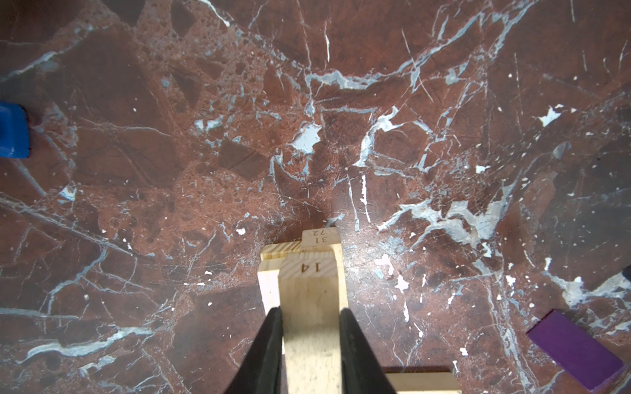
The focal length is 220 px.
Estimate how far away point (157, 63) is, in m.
0.138
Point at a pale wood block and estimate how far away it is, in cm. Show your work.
Pixel: (307, 274)
Edge pixels: (283, 324), (338, 322)
Apparent size = √((338 - 283)² + (324 - 322)²) = 55 px
Actual size ≈ 2.1 cm
Depth = focal length × actual size / apparent size = 220 × 2.1 / 55 = 8.4 cm
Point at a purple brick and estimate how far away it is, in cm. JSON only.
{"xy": [577, 352], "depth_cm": 16.2}
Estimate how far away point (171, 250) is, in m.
0.167
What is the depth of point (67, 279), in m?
0.173
